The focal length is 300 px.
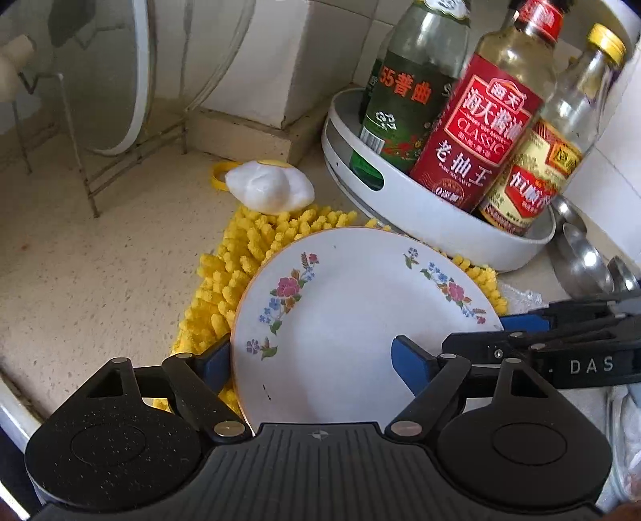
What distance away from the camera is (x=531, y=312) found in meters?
0.17

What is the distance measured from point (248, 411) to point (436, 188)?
19.3cm

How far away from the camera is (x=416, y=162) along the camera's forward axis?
0.22 metres

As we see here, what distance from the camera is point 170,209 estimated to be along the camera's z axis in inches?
8.45

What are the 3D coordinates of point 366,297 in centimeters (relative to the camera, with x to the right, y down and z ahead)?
(2.8, 1.6, 17.6)

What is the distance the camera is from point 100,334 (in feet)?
0.46

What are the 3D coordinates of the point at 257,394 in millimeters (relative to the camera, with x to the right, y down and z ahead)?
(-28, 55, 122)

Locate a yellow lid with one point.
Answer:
[607, 43]

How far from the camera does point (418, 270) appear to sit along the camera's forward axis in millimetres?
196

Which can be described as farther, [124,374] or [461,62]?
[461,62]

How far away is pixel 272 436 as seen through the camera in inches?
2.29

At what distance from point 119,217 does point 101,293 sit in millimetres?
71

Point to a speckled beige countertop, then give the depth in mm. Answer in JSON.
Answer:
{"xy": [81, 260], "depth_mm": 164}

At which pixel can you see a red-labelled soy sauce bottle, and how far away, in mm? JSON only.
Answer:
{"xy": [476, 133], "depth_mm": 165}

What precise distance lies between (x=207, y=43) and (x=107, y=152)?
12.8 centimetres

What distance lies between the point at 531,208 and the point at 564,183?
0.04 meters

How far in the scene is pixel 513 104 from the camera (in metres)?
0.14

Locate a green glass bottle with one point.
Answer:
(408, 93)

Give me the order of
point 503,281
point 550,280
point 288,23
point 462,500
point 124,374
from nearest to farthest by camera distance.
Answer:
point 462,500 → point 124,374 → point 288,23 → point 503,281 → point 550,280

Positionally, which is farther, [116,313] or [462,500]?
[116,313]

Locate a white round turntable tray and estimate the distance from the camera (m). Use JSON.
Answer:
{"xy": [420, 213], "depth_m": 0.222}

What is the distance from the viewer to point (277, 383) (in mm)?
130

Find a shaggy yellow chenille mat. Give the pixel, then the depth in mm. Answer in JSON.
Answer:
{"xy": [236, 257], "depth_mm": 175}
